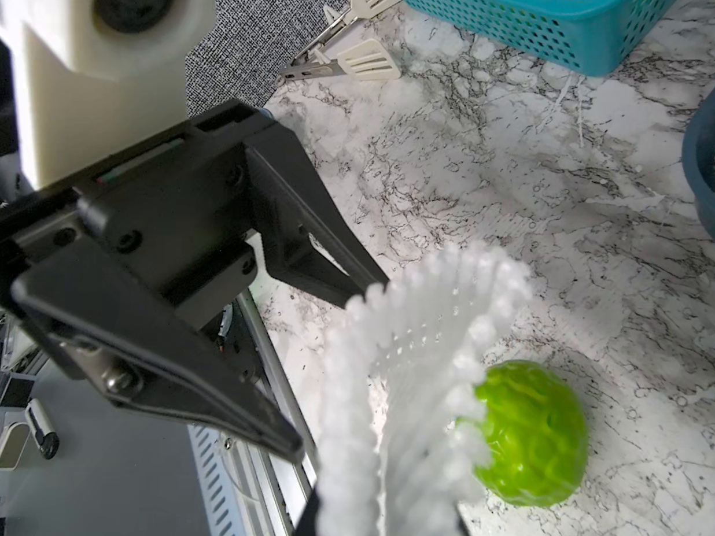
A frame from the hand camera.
Hey, is the hand aimed at the fruit seen at column 534, row 427 to within about 5 centimeters? Return JSON. Answer: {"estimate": false}
How far forward is the fruit seen at column 534, row 427, measured from the fingertips along where the gripper points? Give it in cm. Return JSON. Answer: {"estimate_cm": 8.2}
